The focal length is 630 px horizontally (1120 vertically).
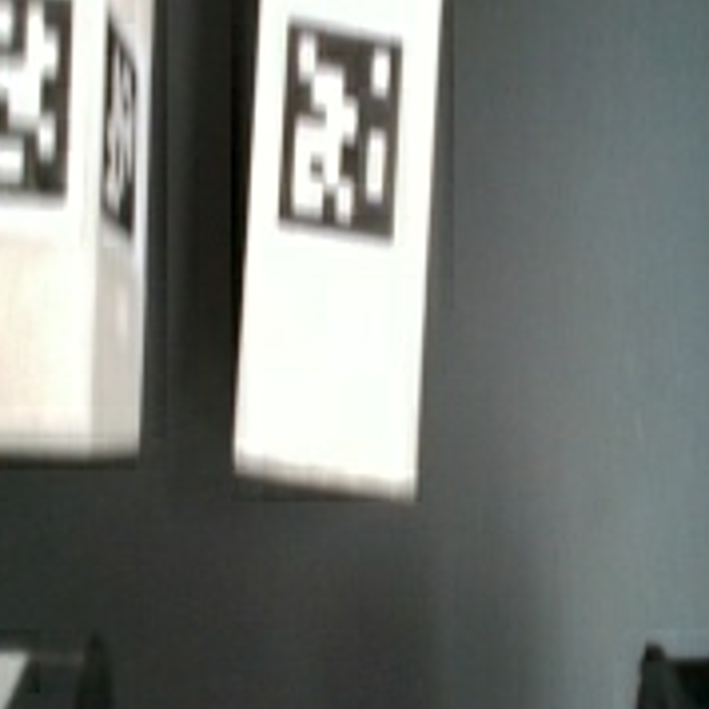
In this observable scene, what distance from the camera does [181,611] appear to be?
0.129m

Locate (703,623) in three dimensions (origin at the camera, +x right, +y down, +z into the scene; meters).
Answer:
(0.074, 0.032, 0.137)

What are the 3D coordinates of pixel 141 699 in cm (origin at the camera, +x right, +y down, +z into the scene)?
(-4.4, 4.0, 12.8)

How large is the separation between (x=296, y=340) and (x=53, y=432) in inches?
1.56

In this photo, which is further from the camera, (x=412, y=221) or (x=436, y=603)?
(x=436, y=603)

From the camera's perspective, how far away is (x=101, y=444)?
106mm

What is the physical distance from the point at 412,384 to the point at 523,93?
0.055 metres

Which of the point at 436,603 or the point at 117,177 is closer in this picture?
the point at 117,177

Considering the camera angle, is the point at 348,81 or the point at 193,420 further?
the point at 193,420

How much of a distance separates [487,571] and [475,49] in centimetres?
6.3

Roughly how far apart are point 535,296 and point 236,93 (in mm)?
68

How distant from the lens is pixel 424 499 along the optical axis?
0.439 feet

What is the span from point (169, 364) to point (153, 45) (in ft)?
0.123

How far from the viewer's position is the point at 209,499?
0.130 m

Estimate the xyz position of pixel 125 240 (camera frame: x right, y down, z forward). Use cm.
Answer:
(-4.3, -1.2, 11.7)

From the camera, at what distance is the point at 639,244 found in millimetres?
138

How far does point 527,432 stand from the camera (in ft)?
0.445

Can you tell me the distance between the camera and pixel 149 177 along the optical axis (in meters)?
0.130

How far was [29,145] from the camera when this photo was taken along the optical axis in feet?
0.328

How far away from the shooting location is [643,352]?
13.8 cm
